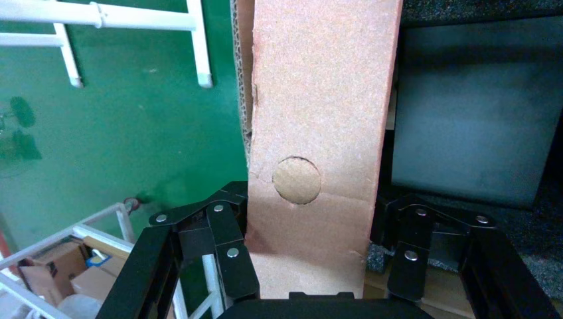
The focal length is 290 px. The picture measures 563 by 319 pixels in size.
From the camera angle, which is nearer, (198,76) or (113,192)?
(198,76)

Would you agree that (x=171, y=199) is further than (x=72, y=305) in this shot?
Yes

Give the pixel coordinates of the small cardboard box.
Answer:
(319, 119)

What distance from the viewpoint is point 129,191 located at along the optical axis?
1937mm

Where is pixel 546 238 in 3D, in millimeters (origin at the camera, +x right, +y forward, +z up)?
(275, 298, -78)

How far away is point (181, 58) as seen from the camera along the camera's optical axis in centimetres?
128.3

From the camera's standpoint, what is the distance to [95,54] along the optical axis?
5.053ft

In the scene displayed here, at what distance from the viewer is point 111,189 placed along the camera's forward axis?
6.709 ft

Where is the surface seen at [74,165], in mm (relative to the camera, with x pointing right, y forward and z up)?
(-1566, 2161, -16)

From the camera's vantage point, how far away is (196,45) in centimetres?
119.6

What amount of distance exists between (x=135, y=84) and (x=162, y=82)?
0.665ft

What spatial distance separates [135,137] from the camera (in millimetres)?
1671

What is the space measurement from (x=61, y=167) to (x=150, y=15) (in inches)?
75.08

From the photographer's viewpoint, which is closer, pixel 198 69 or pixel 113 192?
pixel 198 69

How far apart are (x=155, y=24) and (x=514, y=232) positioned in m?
1.141

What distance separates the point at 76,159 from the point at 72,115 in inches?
15.01

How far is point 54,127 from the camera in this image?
2074mm

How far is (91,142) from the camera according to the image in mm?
1913
